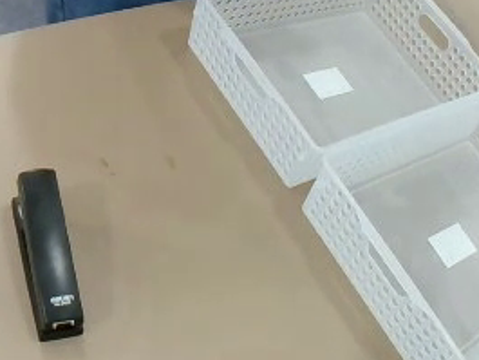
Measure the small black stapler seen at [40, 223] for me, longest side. Approx. 4.6 inches
